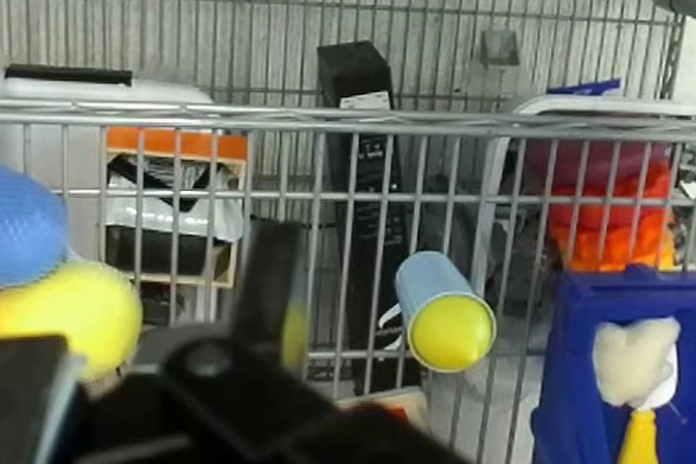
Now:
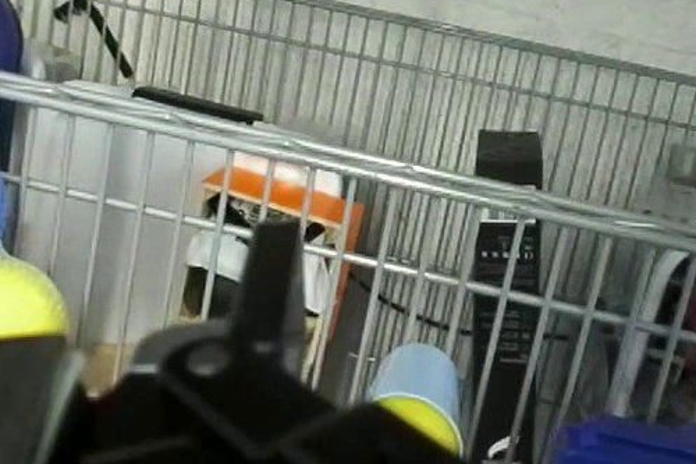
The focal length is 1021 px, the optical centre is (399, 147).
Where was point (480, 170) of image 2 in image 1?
[331, 85]
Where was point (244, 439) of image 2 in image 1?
on the gripper
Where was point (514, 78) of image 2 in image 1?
out of view
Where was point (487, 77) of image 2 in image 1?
out of view
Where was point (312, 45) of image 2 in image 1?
out of view
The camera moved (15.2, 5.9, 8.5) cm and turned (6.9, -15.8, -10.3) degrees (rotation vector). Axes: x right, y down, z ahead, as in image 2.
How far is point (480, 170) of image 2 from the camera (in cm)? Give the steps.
Match in image 1: (331, 85)
Lens distortion: small
Without the rotation = (331, 85) rotated by (-6.9, 15.8, 10.3) degrees = (616, 223)
Parallax in x = 616 - 480 = 136 px
Pixels from centre = 616 - 399 = 217 px
Depth = (focal length * move right - pixels from centre * move ahead) / parallax = (1021 * 15.2 - 217 * 8.5) / 136 = (15519.2 - 1844.5) / 136 = 13674.7 / 136 = 100.5 cm
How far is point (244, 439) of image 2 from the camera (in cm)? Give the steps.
Match in image 1: it moves with the camera, so can't triangulate
Depth: about 10.0 cm
